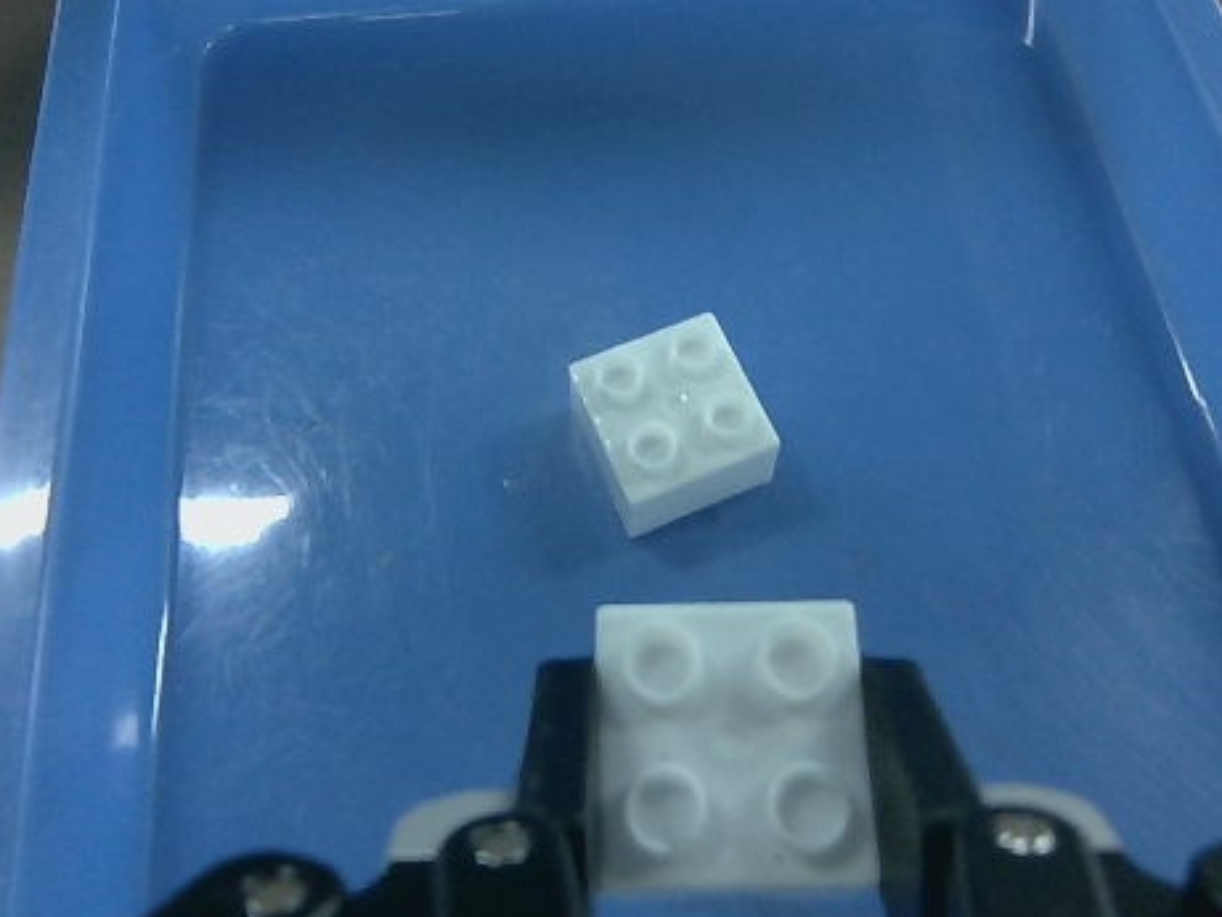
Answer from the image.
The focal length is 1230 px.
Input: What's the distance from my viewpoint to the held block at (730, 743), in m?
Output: The camera is 0.140 metres from the held block at (730, 743).
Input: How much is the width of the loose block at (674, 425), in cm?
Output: Best guess: 3.3 centimetres.
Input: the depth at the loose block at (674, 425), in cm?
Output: It's 23.7 centimetres away.
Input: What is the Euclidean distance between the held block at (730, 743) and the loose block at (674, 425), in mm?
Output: Best guess: 100 millimetres.
